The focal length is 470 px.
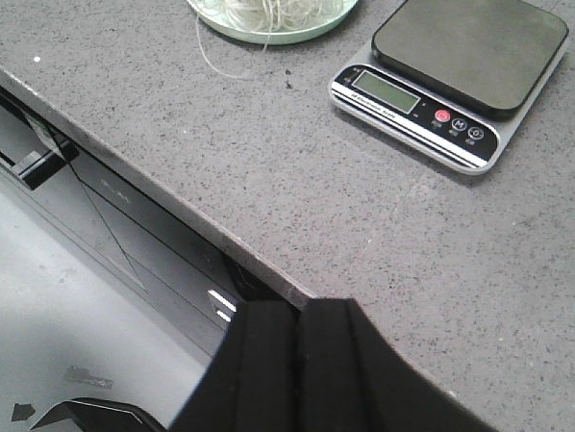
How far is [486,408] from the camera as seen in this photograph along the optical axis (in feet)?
0.963

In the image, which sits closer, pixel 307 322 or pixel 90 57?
pixel 307 322

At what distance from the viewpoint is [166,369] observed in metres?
1.105

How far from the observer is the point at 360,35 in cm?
46.0

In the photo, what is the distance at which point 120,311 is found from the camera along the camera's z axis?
117.0cm

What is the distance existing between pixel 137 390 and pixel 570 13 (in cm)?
105.5

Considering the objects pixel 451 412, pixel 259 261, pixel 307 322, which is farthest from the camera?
pixel 259 261

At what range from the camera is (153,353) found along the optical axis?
112.3cm

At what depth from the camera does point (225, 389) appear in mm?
80

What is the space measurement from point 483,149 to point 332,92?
127mm

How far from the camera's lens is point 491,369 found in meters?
0.305

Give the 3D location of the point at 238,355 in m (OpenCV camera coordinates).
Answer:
(-0.009, 0.026, 0.089)

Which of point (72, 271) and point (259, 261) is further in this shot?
point (72, 271)

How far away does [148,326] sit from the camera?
115.2cm

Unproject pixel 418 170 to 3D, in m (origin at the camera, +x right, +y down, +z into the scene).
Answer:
(0.105, -0.036, 0.381)

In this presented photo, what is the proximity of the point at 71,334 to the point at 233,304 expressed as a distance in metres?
0.757

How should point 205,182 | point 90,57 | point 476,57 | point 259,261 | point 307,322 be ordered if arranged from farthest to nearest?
point 90,57 → point 476,57 → point 205,182 → point 259,261 → point 307,322

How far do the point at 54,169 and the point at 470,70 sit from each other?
53.7 centimetres

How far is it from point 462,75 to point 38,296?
114.9 centimetres

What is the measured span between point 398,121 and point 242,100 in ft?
0.443

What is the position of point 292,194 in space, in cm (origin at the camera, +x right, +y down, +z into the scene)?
(0.4, -1.6, 36.6)

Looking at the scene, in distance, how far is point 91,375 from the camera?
43.18 inches
